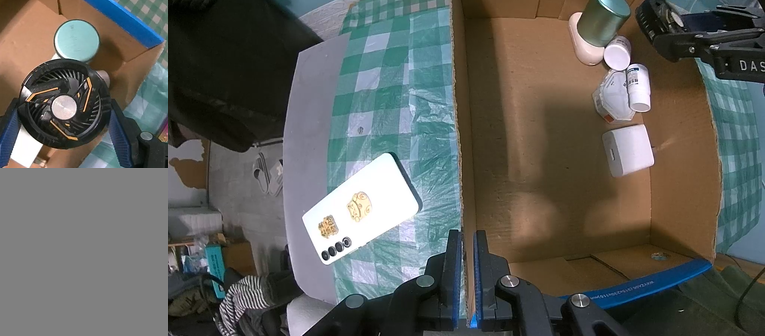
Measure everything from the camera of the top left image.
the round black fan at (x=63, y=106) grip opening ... 0.060m
